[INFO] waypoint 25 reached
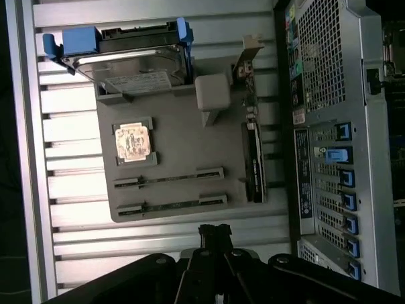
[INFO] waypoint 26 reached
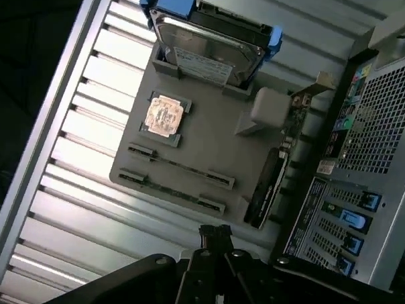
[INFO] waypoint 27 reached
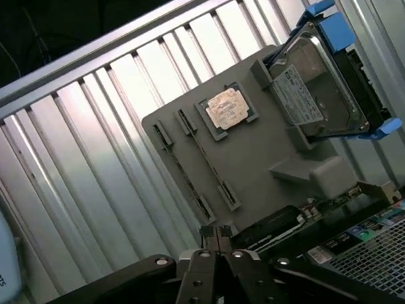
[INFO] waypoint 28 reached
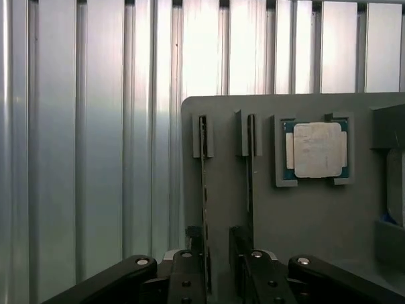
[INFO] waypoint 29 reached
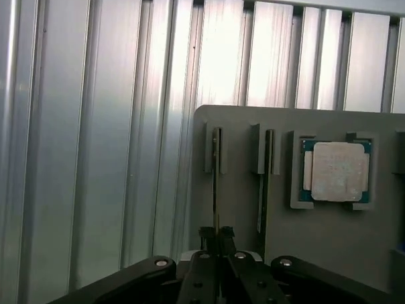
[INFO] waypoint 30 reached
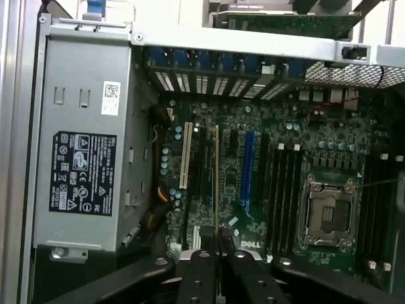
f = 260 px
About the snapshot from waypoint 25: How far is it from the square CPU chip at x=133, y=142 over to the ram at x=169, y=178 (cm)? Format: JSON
{"estimate_cm": 6.7}
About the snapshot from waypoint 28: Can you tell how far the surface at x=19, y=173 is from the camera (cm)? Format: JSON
{"estimate_cm": 21.9}
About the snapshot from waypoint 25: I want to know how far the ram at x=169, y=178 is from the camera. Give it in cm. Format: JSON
{"estimate_cm": 35.6}
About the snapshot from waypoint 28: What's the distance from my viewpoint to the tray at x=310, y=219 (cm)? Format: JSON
{"estimate_cm": 21.9}
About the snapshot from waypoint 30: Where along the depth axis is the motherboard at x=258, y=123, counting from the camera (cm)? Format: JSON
{"estimate_cm": 35.5}
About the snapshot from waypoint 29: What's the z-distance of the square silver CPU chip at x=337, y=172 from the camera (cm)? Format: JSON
{"estimate_cm": 19.2}
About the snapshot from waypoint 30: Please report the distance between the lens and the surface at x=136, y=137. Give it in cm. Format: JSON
{"estimate_cm": 24.9}
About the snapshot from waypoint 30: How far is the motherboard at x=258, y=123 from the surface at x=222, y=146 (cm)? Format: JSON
{"estimate_cm": 5.6}
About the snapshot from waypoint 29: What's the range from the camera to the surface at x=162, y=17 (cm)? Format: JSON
{"estimate_cm": 20.7}
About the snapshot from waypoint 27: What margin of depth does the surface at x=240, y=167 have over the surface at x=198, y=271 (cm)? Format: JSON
{"estimate_cm": 25.5}
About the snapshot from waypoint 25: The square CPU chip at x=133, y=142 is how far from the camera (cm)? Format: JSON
{"estimate_cm": 34.5}
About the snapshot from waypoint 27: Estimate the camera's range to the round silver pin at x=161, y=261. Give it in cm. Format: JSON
{"estimate_cm": 10.0}
